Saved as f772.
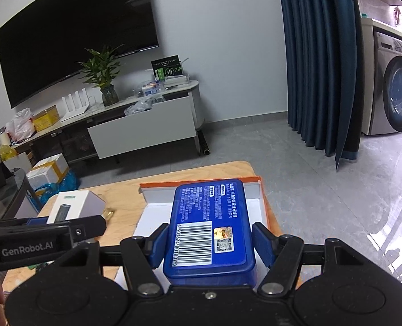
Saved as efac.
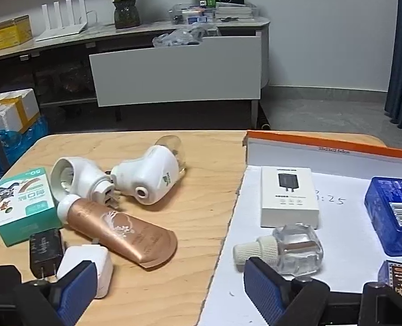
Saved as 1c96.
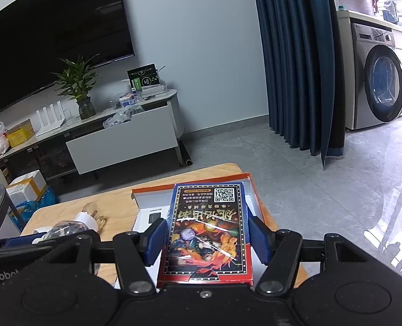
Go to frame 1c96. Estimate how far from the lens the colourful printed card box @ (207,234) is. 128 mm or so.
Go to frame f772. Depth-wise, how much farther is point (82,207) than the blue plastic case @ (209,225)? Looks like 32 mm.
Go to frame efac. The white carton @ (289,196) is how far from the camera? Roughly 322 mm.
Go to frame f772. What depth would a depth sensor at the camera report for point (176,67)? Roughly 1310 mm.
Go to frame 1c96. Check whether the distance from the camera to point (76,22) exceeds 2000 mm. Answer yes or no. No.
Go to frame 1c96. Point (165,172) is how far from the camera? That's 1367 mm.
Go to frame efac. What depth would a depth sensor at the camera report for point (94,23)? 1433 mm from the camera.
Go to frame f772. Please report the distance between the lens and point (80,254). Around 74 mm.
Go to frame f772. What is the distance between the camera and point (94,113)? I'd say 1180 mm.
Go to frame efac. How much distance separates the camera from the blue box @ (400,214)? Looks like 279 mm.
